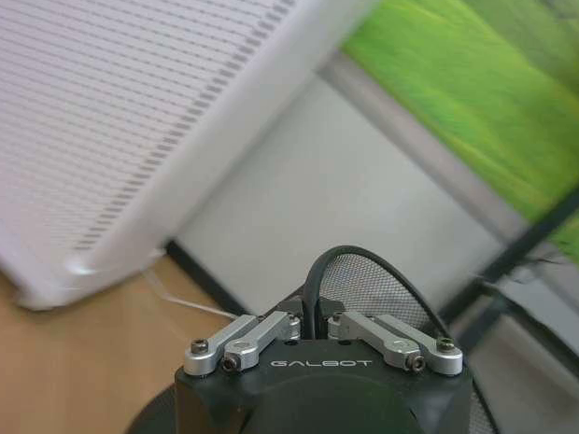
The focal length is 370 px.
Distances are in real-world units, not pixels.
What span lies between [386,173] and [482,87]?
12.82 inches

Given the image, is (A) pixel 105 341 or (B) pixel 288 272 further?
(B) pixel 288 272

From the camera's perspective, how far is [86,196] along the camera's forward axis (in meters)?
0.572

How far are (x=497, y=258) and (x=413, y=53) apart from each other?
1.849ft

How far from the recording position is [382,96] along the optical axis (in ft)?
3.249

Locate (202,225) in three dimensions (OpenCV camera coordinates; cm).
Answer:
(-26.1, 2.6, 110.1)

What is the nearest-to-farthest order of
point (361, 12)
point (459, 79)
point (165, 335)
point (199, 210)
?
1. point (361, 12)
2. point (165, 335)
3. point (459, 79)
4. point (199, 210)

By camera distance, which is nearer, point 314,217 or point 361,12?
point 361,12

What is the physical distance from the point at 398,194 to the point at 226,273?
0.547 meters

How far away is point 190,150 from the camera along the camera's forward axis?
0.559 metres

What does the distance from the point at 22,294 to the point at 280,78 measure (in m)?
0.559

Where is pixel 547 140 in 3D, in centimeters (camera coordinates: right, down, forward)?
(66.6, -19.8, 94.2)

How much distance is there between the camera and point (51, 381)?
21.77 inches

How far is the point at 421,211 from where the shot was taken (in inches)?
39.53

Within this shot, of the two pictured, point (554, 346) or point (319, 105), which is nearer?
point (554, 346)

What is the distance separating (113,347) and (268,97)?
1.780 ft

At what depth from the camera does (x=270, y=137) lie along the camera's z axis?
1.041 m

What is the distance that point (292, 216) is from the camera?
1.057m

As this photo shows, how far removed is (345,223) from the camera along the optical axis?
103.7 cm

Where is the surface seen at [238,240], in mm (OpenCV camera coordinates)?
(-150, 70, 1088)

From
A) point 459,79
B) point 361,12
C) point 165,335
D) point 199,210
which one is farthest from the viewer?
point 199,210

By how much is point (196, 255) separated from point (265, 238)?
8.67 inches

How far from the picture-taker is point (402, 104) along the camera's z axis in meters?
0.985
